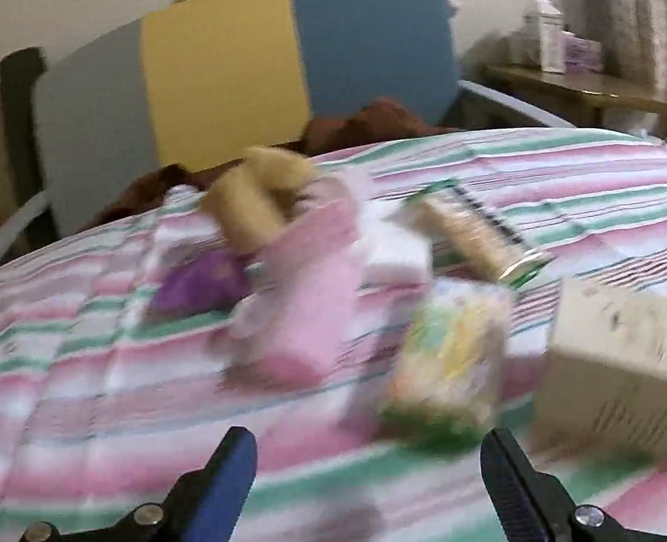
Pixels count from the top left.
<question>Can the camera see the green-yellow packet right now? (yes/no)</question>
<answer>yes</answer>
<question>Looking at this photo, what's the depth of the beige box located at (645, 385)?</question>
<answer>11.7 centimeters</answer>
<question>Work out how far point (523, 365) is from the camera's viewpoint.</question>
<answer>19.1 centimeters</answer>
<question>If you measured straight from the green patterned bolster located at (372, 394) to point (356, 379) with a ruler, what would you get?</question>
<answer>not visible</answer>
